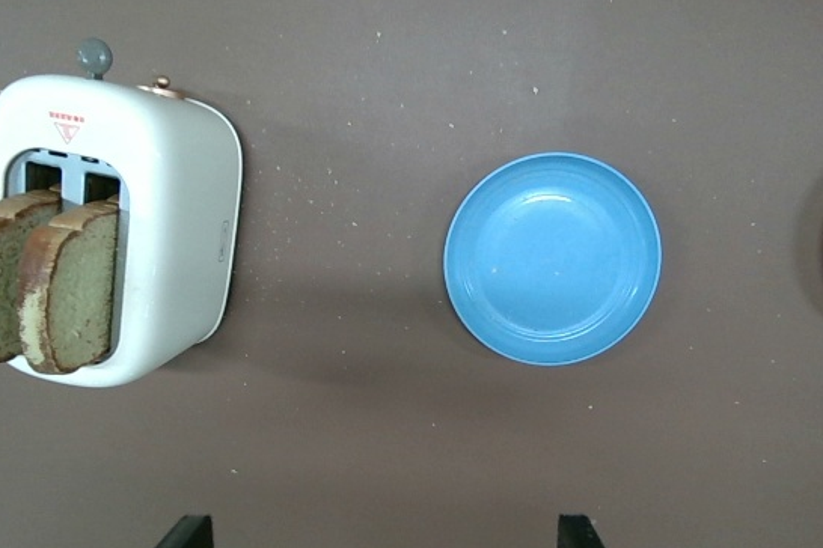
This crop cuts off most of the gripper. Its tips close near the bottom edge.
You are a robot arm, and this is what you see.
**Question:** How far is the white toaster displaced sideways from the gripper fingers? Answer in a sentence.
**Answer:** It comes to 16.9 cm to the left.

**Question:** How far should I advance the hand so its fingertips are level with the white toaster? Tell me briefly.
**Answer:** Approximately 27.2 cm.

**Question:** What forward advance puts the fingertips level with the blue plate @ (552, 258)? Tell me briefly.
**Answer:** 39.7 cm along the approach axis.

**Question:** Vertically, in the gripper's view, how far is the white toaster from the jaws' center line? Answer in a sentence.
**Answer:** It's 11.9 cm up.

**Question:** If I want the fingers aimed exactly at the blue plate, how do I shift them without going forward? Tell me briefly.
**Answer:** Roughly 13.1 cm to the right and 7.3 cm up.

